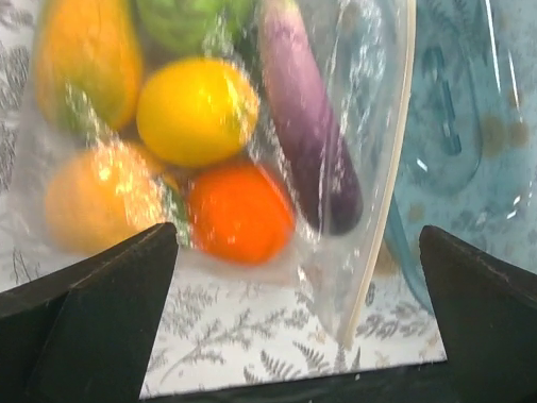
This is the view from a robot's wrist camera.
What advance is still needed to bring the fingertips level with the purple eggplant seen at (x=305, y=122)? No need to be exact. Spell it out. Ten centimetres
